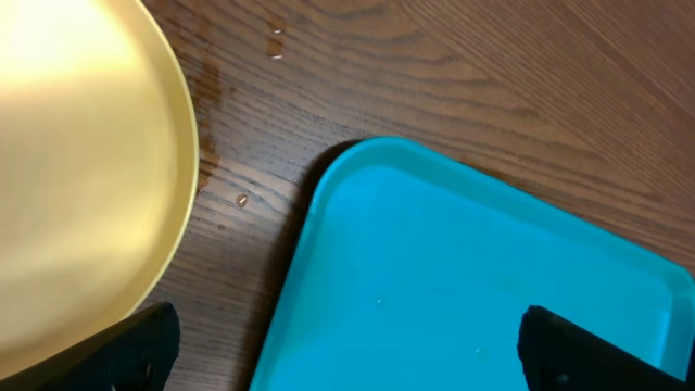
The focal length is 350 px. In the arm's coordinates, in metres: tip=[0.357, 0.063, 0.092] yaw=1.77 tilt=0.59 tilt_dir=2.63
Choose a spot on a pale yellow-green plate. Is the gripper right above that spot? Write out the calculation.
Pale yellow-green plate: at (100, 137)
Going straight down, the gripper lands at: (270, 255)
Gap right in the image ≈ -0.076 m
Gap up in the image ≈ 0.058 m
Image right, in the arm's axes = (cos(yaw), sin(yaw)) = (cos(1.77), sin(1.77)) = (-0.198, 0.980)
Image up, in the arm's axes = (-sin(yaw), cos(yaw)) = (-0.980, -0.198)
Move = gap right × image right + gap up × image up = -0.076 × (-0.198, 0.980) + 0.058 × (-0.980, -0.198) = (-0.042, -0.086) m
Target = tip + move = (0.357, 0.063) + (-0.042, -0.086) = (0.315, -0.023) m
Distance to move = √((-0.042)² + (-0.086)²) = 0.096 m
Lined up (within 0.02 m)? 0.096 ≥ 0.02, so no
